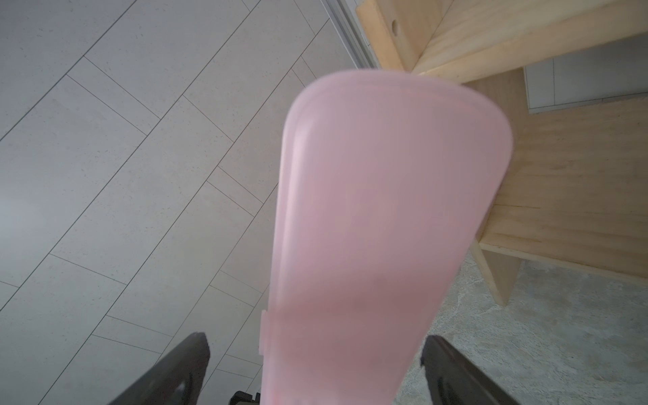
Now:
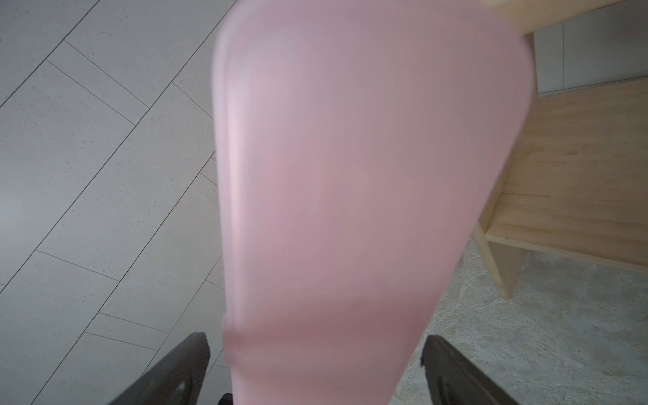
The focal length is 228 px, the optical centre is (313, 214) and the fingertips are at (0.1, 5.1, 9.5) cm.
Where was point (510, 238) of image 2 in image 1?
[502, 247]
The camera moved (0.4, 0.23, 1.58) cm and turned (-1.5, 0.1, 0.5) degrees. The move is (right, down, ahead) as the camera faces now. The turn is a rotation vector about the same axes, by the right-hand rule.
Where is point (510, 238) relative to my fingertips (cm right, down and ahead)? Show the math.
Same point in image 1: (502, 247)
Lens distortion: small
With the camera's turn undone = (502, 247) rotated by (1.5, -0.1, -0.5) degrees = (501, 239)
Parallax in x = 501 - 510 = -9 px, too small to triangulate
Estimated depth ~ 25.2 cm
Right of the camera ~ 21.8 cm
Down from the camera ~ 2.4 cm
Offset = (right, down, depth) - fingertips = (21.8, 2.4, 25.2) - (0.1, 5.1, 9.5) = (21.7, -2.7, 15.7) cm
If I closed now, would that point be between the fingertips? no
